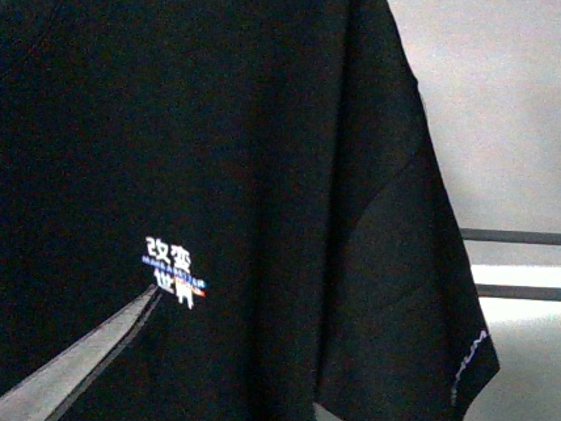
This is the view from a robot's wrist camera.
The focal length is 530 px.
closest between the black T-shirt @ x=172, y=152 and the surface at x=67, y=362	the surface at x=67, y=362
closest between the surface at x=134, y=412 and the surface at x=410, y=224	the surface at x=134, y=412
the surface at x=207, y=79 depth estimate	9.7 in
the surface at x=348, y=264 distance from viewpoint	11.0 in
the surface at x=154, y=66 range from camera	9.7 in
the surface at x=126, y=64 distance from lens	9.7 in
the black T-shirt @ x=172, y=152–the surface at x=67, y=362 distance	7.9 in
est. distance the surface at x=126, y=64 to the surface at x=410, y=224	6.2 in
